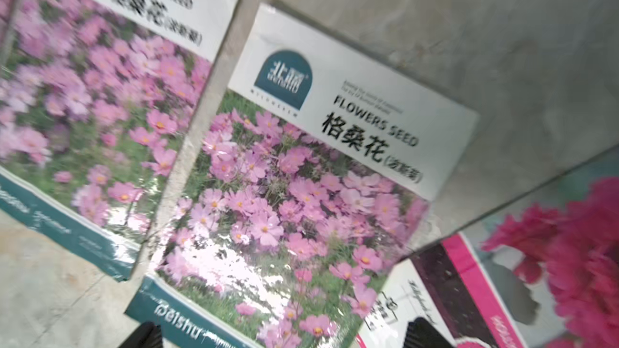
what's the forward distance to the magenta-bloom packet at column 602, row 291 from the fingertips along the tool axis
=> Around 0.043 meters forward.
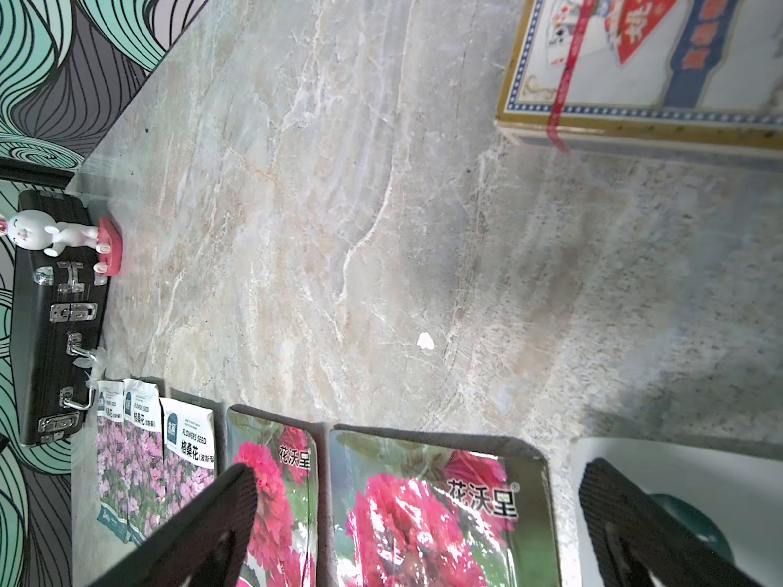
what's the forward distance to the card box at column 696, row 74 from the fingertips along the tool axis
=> Around 0.033 meters forward.
